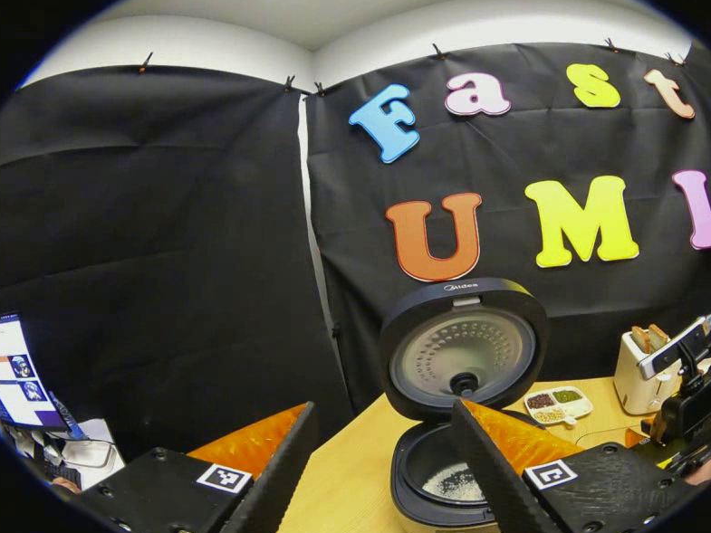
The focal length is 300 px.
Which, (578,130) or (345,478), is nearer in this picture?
(345,478)

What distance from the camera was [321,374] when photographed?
3.282 ft

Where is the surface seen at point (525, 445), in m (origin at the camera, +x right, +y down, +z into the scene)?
(0.064, 0.079, 0.077)

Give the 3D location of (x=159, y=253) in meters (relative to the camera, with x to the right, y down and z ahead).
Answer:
(-0.540, -0.045, 0.664)

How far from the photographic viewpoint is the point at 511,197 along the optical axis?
73.0cm

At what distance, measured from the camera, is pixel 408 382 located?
1.153ft

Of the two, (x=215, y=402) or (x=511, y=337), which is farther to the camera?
(x=215, y=402)

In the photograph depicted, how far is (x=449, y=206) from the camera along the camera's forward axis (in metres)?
0.830

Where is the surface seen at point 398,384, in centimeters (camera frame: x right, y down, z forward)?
(5.4, 17.6, 35.0)

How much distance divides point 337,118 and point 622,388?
4.359ft

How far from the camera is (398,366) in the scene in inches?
13.28

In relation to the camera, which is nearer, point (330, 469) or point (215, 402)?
point (330, 469)

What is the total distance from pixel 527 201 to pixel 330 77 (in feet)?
4.162

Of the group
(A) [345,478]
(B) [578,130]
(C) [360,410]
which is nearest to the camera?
(A) [345,478]

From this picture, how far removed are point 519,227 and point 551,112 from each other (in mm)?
461

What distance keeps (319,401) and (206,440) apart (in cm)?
46.4

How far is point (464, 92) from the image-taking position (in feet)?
2.510

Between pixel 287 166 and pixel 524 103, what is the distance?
0.860m

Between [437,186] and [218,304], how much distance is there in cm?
77.2

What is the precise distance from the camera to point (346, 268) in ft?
3.343

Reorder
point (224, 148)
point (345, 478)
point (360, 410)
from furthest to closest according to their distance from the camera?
point (360, 410) → point (224, 148) → point (345, 478)

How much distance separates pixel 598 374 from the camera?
1.845 ft

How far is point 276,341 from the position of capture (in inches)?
35.20
